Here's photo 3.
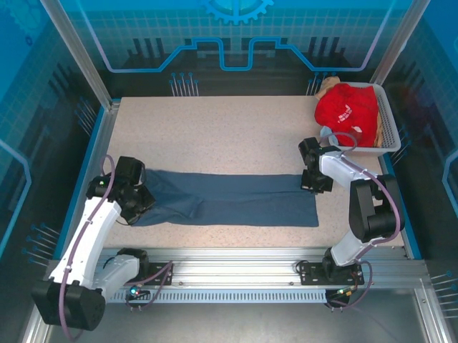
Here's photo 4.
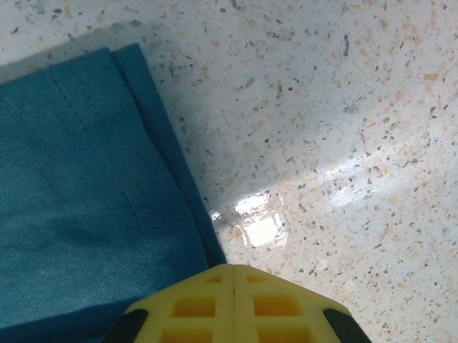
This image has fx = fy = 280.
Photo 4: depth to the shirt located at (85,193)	0.101 m.
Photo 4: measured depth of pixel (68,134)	0.096 m.
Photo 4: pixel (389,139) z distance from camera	0.127 m.
